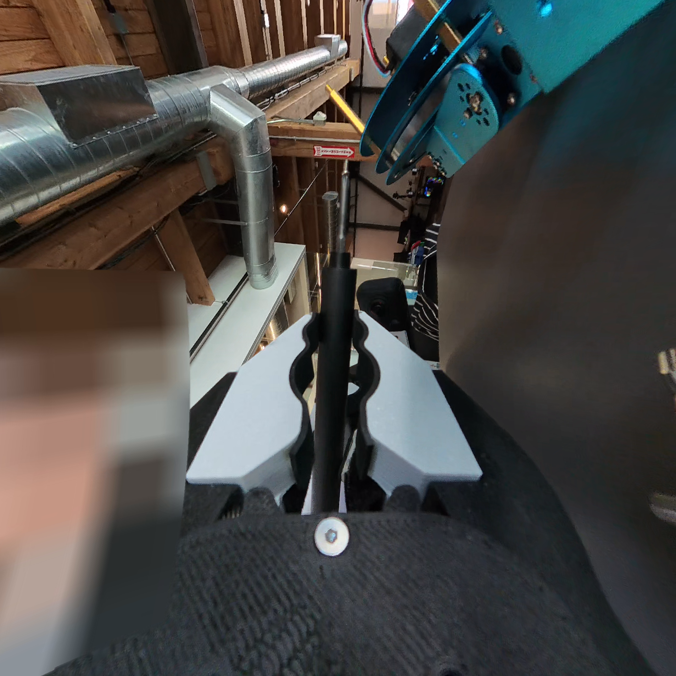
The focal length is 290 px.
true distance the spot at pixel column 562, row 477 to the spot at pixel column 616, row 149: 0.1 meters
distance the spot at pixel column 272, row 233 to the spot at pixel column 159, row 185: 1.3 meters
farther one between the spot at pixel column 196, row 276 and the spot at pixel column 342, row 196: The spot at pixel column 196, row 276
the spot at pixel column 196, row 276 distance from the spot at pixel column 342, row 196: 3.4 meters
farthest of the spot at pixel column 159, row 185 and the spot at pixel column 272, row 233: The spot at pixel column 272, row 233
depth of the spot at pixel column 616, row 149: 0.1 meters
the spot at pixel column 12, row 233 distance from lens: 1.5 meters
